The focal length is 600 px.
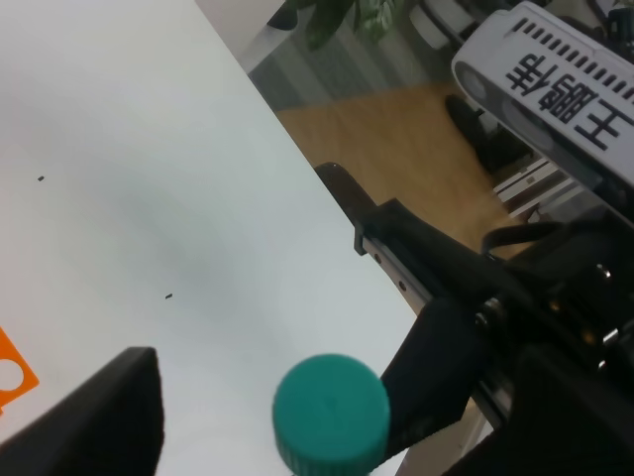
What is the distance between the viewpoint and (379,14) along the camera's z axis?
123.2 centimetres

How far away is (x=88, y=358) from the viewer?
1.325 feet

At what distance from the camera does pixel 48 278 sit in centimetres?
41.5

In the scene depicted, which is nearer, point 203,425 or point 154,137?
point 203,425

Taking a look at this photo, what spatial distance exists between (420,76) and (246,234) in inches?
118.50

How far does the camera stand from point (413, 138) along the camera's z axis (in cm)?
294.7

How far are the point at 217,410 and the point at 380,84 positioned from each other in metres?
2.70

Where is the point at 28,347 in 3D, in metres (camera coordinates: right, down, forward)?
(-0.180, 0.071, 0.382)

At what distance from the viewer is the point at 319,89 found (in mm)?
2530

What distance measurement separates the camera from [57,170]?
464 millimetres

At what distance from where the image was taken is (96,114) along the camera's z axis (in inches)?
20.39

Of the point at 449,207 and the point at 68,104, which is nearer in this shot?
the point at 68,104

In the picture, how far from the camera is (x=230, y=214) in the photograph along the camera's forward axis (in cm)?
56.3

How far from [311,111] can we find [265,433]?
6.737 feet

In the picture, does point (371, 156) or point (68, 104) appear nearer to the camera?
point (68, 104)

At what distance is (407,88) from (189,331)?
289.7 cm

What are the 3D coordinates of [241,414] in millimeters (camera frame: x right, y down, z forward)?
(-56, 136, 459)

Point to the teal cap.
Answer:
[331,411]
